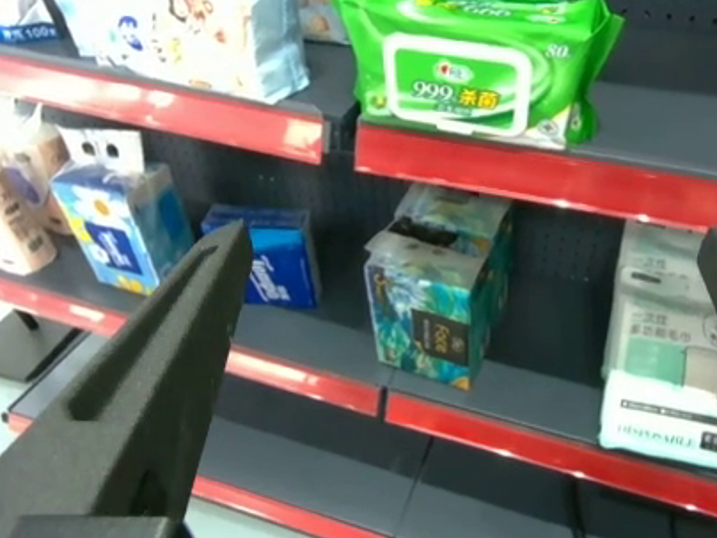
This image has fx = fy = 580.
The green wipes pack at pixel <480, 63> sits 41.5 centimetres from the camera.
The teal box at pixel <437, 286> sits 63.9 centimetres from the camera.
The white-green pack at pixel <682, 359> is at a depth of 65.6 centimetres.
Relative to the spot at pixel <196, 94>, the spot at pixel <258, 167> is further back by 41.1 centimetres.
Comparing the spot at pixel <595, 22> and the spot at pixel <455, 340>, the smaller distance from the camera belongs to the spot at pixel <595, 22>.
From the lens, the spot at pixel <375, 48> is about 44.8 centimetres away.
Between the spot at pixel <279, 412> and the spot at pixel <416, 150>, the lens is nearest to the spot at pixel <416, 150>.
